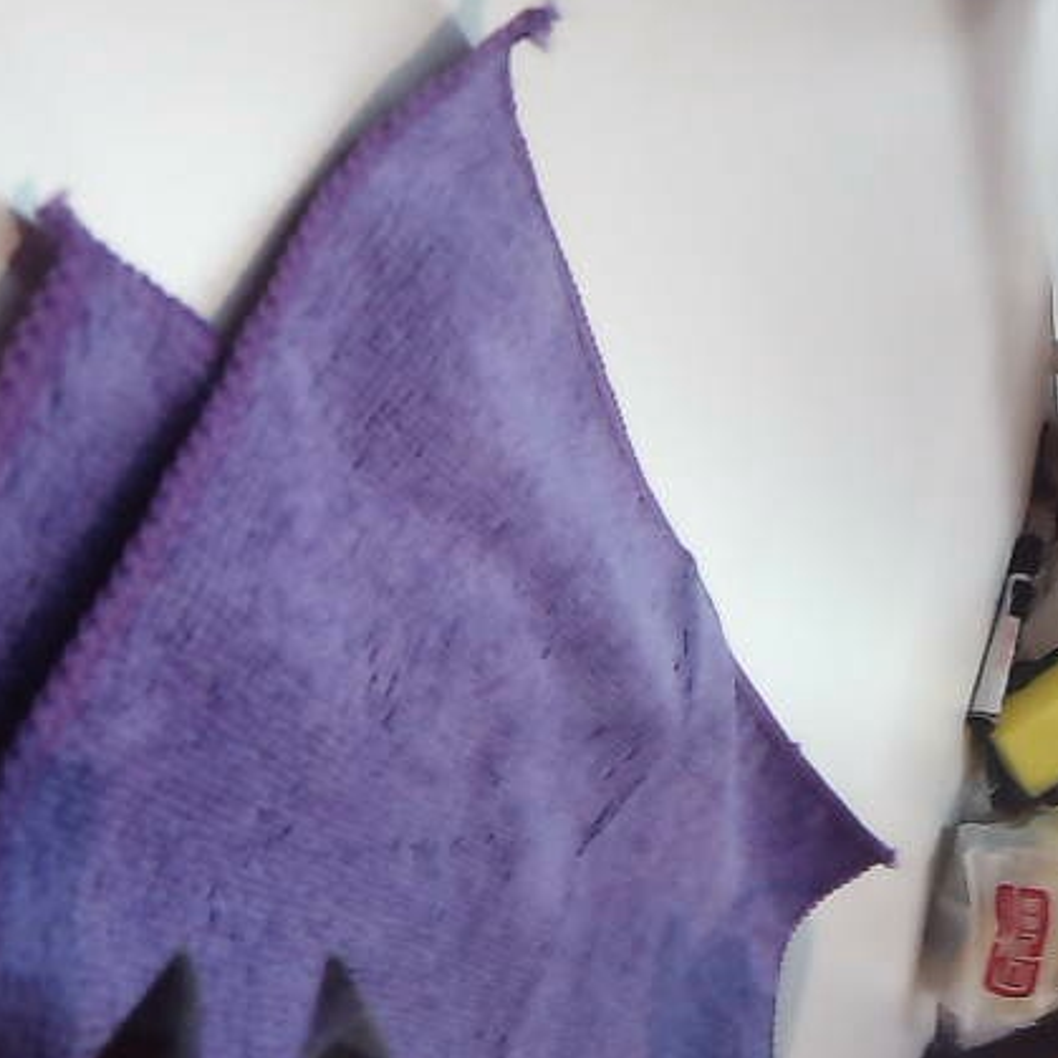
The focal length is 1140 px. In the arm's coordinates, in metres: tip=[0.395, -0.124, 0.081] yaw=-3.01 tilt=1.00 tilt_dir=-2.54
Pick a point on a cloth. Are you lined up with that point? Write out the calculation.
Cloth: pixel (395, 715)
Spot straight below the gripper: (8, 896)
Offset right in the image ≈ 0.069 m
Offset up in the image ≈ 0.003 m
Image right, in the arm's axes = (cos(yaw), sin(yaw)) = (cos(-3.01), sin(-3.01)) = (-0.991, -0.131)
Image up, in the arm's axes = (-sin(yaw), cos(yaw)) = (0.131, -0.991)
Move = offset right · image right + offset up · image up = 0.069 · (-0.991, -0.131) + 0.003 · (0.131, -0.991) = (-0.068, -0.012) m
Goal = tip + move = (0.395, -0.124) + (-0.068, -0.012) = (0.327, -0.136) m
Length of the move = √((-0.068)² + (-0.012)²) = 0.069 m
Lined up (within 0.02 m)? 0.069 ≥ 0.02, so no
